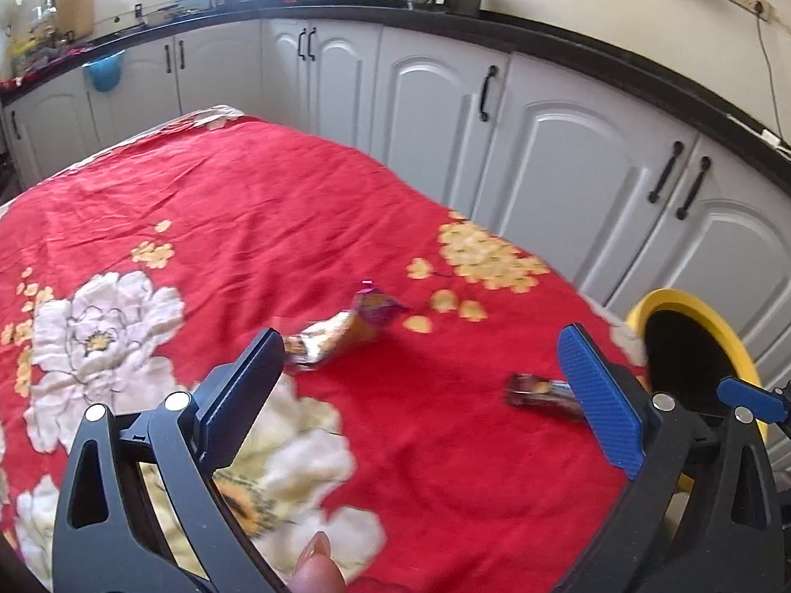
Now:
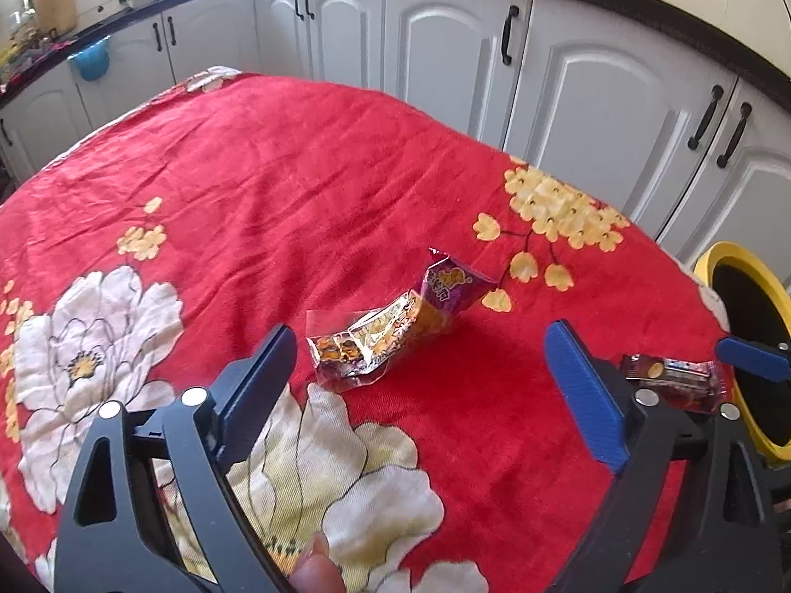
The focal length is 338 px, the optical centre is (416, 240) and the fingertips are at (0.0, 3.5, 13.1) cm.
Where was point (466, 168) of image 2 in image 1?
[412, 221]
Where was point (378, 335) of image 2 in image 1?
[322, 337]
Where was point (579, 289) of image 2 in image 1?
[489, 321]
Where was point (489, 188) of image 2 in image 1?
[426, 238]
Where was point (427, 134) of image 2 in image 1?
[385, 191]
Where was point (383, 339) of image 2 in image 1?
[325, 341]
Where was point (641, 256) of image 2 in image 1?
[552, 298]
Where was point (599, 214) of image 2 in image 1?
[518, 262]
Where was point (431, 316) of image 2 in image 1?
[361, 328]
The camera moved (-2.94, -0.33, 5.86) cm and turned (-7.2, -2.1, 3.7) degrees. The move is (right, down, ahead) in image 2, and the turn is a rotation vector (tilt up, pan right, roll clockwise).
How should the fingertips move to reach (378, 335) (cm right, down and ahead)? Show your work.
Match in image 1: (322, 337)
Lens distortion: too large to triangulate
Depth ≈ 13.7 cm
Right of the camera ≈ -1.6 cm
Down from the camera ≈ 4.0 cm
Offset = (right, down, depth) - fingertips = (-1.6, 4.0, 13.7) - (0.0, 3.5, 13.1) = (-1.6, 0.5, 0.6) cm
If I closed now, would that point be between the fingertips? maybe
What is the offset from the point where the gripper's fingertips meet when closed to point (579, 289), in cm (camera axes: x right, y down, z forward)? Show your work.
Match in image 1: (489, 321)
Lens distortion: too large to triangulate
Depth ≈ 17.3 cm
Right of the camera ≈ 9.1 cm
Down from the camera ≈ 2.8 cm
Offset = (right, down, depth) - fingertips = (9.1, 2.8, 17.3) - (0.0, 3.5, 13.1) = (9.1, -0.7, 4.2) cm
If I closed now, would that point be between the fingertips? no
